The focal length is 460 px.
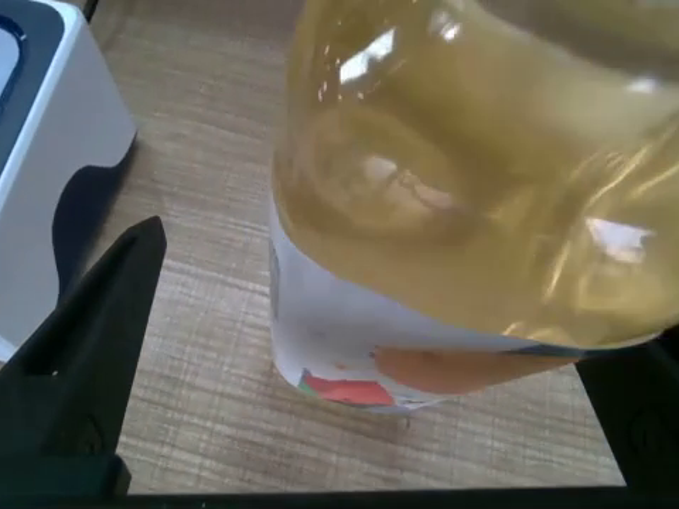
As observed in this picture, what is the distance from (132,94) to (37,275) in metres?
0.10

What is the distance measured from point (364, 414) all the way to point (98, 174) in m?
0.14

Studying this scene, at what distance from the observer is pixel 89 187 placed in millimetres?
173

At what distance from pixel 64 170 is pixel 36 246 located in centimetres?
2.9

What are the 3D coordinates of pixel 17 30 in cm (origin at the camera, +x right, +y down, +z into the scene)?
(-10.9, -7.6, 14.7)

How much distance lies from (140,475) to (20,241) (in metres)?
0.09

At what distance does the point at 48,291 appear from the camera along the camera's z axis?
157mm

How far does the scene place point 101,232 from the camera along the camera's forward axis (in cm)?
18.5

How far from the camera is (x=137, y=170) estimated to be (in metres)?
0.20

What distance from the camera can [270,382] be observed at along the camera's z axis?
0.567 feet

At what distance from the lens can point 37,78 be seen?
0.469ft

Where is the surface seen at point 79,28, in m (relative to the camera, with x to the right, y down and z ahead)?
(-0.090, -0.078, 0.152)

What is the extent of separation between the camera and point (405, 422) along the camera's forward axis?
0.575 ft

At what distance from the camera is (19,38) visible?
14.7cm

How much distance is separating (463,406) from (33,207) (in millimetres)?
169

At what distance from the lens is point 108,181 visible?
0.605 ft

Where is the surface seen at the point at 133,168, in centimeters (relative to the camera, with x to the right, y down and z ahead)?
(-9.2, -3.8, 19.8)

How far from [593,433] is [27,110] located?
0.23m
